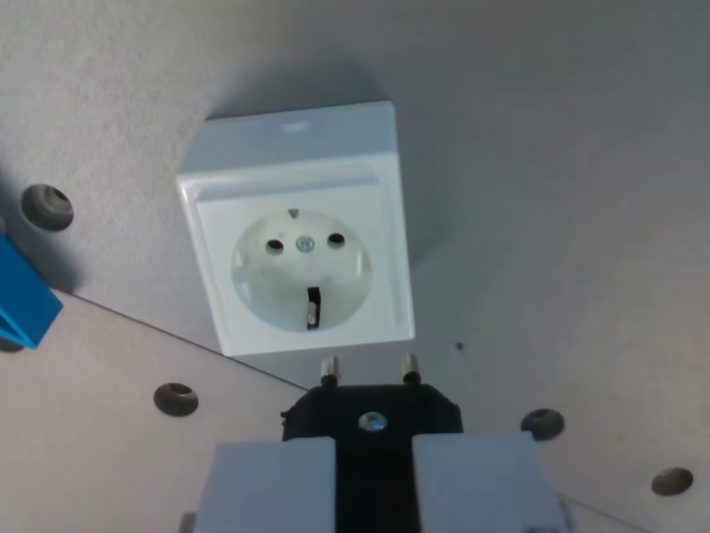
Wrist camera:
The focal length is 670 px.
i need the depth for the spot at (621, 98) Approximately 0.219 m
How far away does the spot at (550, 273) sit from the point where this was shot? Approximately 0.250 m
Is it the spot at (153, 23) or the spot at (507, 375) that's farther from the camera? The spot at (507, 375)
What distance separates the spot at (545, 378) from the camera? Approximately 0.274 m
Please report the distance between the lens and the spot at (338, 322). Approximately 0.199 m
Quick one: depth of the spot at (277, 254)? Approximately 0.209 m
